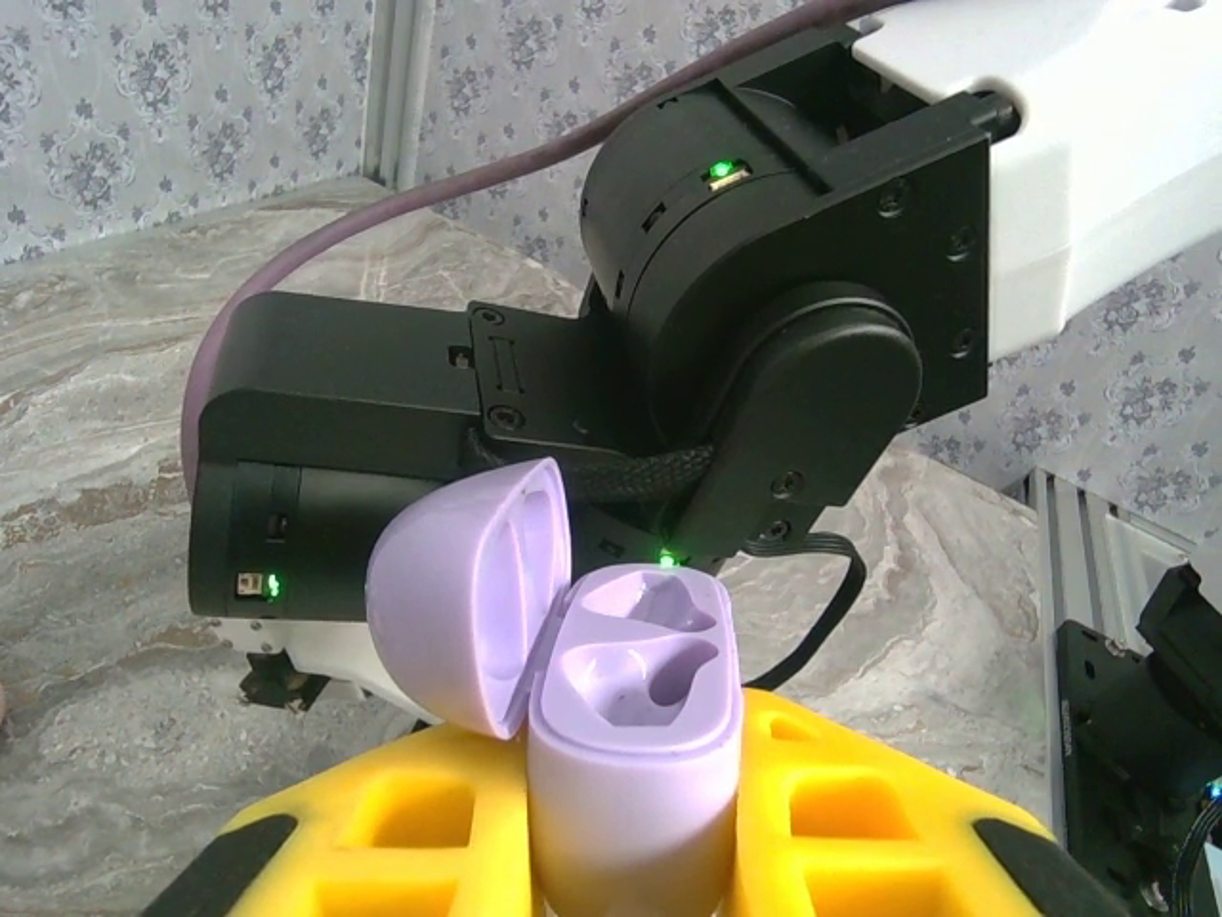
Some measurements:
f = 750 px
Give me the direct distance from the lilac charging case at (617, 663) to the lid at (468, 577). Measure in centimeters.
roughly 1.7 centimetres
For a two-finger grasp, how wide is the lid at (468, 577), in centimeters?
roughly 1.9 centimetres
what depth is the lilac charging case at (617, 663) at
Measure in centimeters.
roughly 7.3 centimetres
